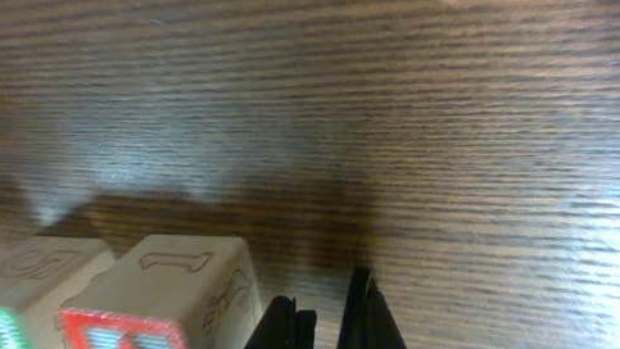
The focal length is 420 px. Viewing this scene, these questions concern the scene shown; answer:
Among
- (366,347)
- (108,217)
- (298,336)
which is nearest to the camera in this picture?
(366,347)

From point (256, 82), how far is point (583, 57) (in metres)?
0.058

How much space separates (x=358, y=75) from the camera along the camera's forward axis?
0.079 m

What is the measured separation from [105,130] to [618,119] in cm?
10.6

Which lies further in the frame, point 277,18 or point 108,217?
point 108,217

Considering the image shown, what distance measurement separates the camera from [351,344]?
0.272ft

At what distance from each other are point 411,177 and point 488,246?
2.1 cm

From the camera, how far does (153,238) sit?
0.107m

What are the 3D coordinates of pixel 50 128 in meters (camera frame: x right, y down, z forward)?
(-0.068, -0.012, 0.106)

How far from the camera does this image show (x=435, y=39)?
7.3 centimetres

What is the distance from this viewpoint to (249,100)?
0.087 metres

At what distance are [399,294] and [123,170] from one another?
2.91 inches

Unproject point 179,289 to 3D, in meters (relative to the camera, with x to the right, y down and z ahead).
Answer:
(-0.027, 0.024, 0.087)

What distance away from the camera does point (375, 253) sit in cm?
9.3

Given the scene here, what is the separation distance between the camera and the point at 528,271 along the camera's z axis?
0.085 m

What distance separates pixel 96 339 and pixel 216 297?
1.02 inches

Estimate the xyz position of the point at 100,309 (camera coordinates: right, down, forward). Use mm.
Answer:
(-42, 27, 83)

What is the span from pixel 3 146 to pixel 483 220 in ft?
0.413

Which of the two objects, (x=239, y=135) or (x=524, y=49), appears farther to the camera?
(x=239, y=135)

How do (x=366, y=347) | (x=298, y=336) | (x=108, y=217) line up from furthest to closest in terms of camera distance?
(x=108, y=217) > (x=298, y=336) > (x=366, y=347)

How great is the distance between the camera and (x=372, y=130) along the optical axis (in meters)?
0.082

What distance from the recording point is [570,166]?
7.4 centimetres

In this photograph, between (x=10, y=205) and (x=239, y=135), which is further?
(x=10, y=205)
